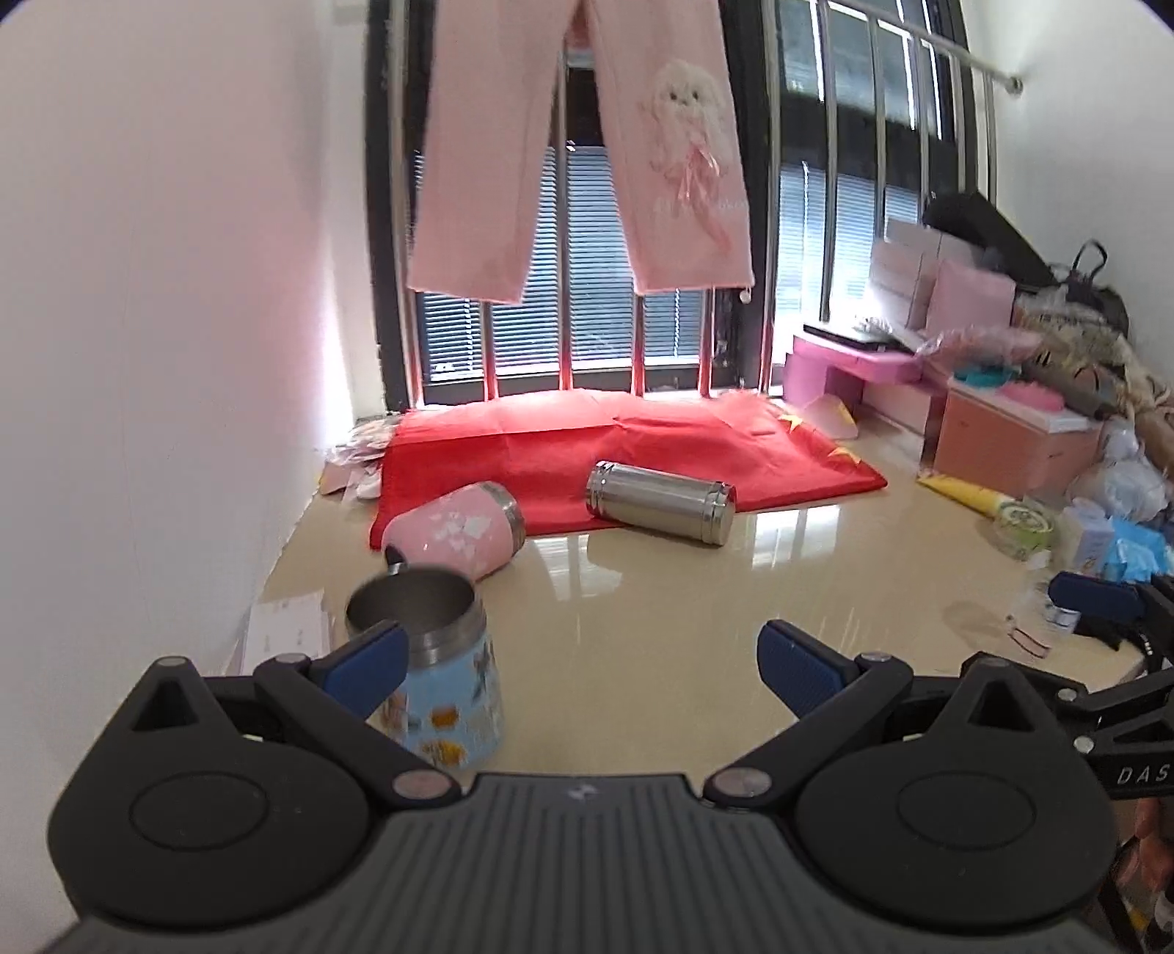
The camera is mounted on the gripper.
**To blur out the yellow tube for privacy, which half of the image can stay sharp, left or right? Format: JSON**
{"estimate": "left"}

**From the camera's view, is it untrue that the plain steel cup at pixel (x=660, y=502) is not to the left of the blue cartoon-printed steel cup at pixel (x=439, y=660)? Format: JSON**
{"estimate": "no"}

**If the photo is rotated 180 degrees, on which side of the yellow tube does the plain steel cup at pixel (x=660, y=502) appear, right or left? Format: JSON**
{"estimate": "right"}

**Suppose someone stood far beyond both objects, looking straight back toward the camera. Which would be nearer to them, the yellow tube or the blue cartoon-printed steel cup at pixel (x=439, y=660)? Format: JSON**
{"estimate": "the yellow tube"}

